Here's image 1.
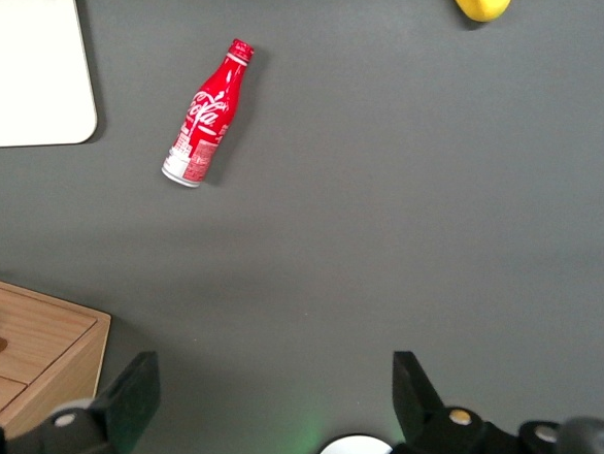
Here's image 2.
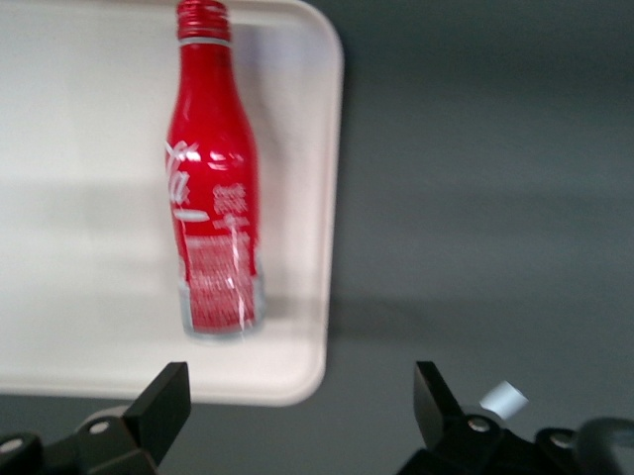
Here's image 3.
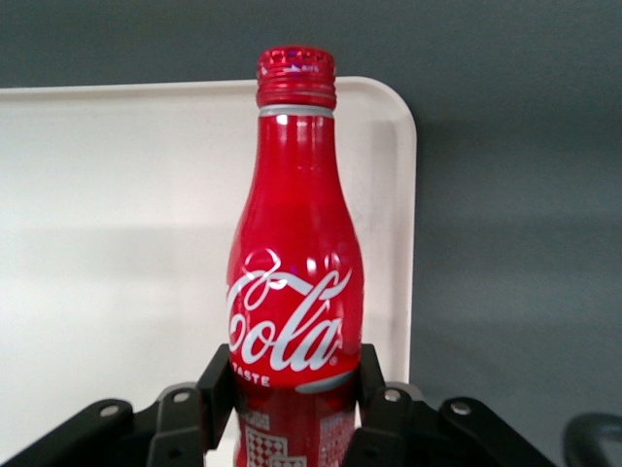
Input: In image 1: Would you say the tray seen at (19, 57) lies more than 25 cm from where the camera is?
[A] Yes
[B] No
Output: A
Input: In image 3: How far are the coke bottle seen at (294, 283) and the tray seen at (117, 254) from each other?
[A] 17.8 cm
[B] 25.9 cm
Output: A
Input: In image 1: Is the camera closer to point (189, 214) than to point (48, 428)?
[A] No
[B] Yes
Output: A
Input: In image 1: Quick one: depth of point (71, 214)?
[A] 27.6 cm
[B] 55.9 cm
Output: B
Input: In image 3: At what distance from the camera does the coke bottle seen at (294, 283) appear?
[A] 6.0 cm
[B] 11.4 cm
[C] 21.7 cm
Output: B
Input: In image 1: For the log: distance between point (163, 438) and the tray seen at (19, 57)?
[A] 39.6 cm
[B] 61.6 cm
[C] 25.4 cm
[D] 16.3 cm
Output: B
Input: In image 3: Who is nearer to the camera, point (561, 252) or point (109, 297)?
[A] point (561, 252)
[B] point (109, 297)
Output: A
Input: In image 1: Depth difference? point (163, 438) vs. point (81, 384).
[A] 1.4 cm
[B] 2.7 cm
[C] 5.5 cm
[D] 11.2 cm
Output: D
